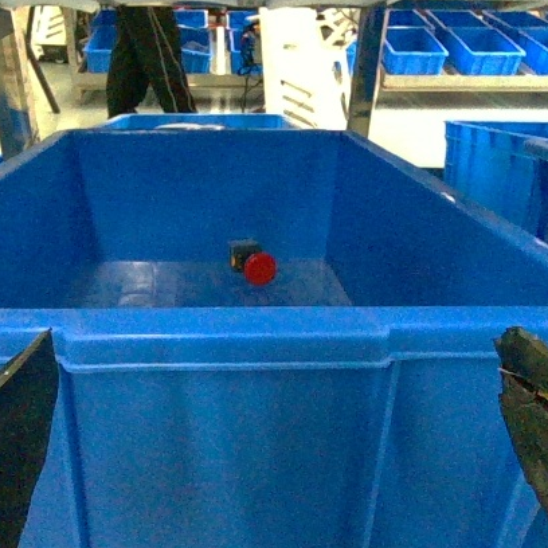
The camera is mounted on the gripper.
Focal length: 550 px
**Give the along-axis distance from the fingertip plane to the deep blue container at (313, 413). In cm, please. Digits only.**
8.1

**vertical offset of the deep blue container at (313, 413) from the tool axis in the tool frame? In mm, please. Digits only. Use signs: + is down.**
102

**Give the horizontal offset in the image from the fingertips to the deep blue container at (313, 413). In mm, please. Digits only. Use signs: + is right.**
28

